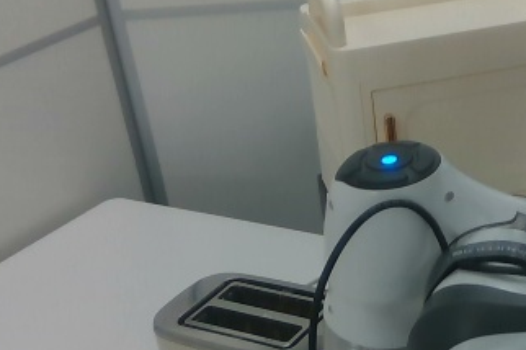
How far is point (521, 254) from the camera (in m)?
0.636
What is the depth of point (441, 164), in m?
0.657
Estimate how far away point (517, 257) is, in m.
0.632
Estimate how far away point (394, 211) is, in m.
0.643
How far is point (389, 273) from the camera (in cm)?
66.9
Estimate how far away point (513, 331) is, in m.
0.585
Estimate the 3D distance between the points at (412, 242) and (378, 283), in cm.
3.8
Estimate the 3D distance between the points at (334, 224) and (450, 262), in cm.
8.3
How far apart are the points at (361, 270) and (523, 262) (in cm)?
11.1
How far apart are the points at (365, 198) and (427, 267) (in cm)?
6.9
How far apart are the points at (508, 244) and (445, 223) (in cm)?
4.8
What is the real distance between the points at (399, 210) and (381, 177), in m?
0.027
